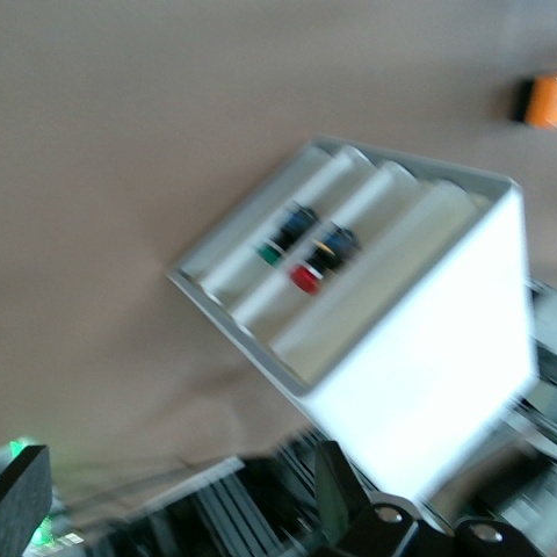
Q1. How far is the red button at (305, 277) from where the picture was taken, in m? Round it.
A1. 0.48 m

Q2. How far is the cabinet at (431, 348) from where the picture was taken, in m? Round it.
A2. 0.44 m

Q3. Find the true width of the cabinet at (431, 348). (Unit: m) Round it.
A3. 0.28 m

